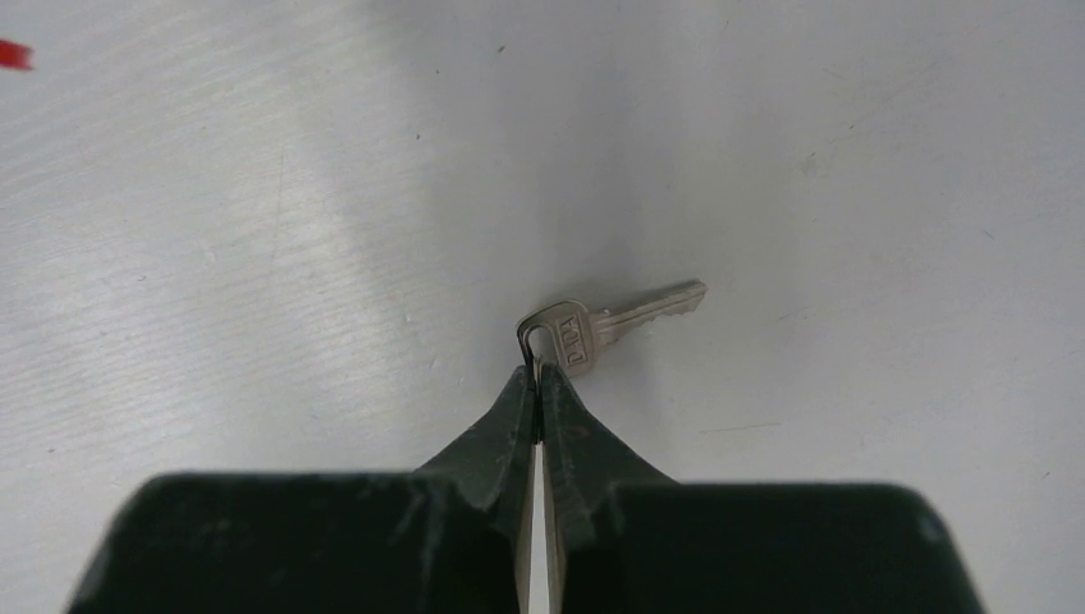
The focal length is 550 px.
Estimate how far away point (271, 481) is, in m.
0.033
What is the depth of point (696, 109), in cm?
13.8
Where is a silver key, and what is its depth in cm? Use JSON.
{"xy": [585, 331], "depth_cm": 15.4}
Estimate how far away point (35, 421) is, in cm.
15.4
